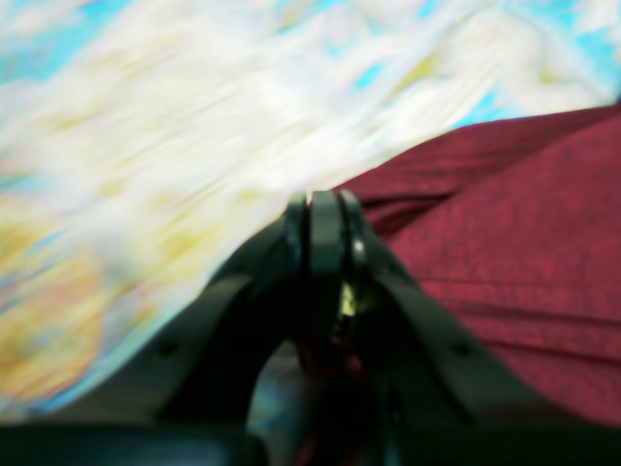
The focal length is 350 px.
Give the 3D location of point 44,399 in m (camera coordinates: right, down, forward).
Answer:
(-0.098, 0.061, 0.131)

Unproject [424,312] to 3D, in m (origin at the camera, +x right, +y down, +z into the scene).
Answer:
(0.023, 0.016, 0.071)

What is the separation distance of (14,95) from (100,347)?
10.6cm

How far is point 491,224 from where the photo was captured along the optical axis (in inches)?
5.15

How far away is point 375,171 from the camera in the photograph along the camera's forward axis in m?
0.136

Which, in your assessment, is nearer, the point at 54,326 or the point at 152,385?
the point at 152,385

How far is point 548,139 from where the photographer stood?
14.0 cm

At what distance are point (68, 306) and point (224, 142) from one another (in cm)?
8.6

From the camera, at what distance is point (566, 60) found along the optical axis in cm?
14.0

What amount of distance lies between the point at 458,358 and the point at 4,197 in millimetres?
169

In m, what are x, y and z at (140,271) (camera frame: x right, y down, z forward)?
(-0.064, 0.015, 0.135)

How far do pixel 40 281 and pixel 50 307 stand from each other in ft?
0.035

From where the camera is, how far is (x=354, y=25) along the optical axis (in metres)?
0.141

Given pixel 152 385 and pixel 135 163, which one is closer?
pixel 152 385

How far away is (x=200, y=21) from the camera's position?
143 mm

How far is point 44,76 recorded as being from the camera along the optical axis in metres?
0.144

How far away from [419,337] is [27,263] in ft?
0.483

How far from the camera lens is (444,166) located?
0.135m

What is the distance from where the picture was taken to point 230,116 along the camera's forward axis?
140 millimetres

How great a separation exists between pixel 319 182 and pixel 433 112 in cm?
5.3
